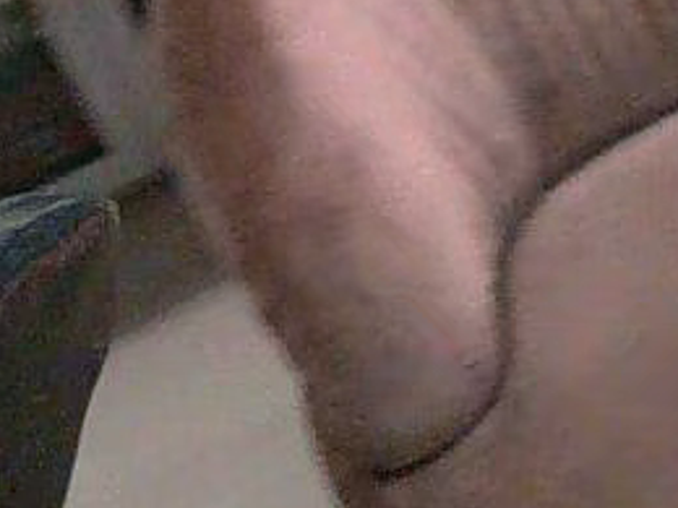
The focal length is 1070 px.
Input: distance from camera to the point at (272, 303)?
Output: 65.6 cm
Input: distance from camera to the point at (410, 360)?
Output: 66.8 cm
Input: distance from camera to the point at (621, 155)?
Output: 89.6 cm
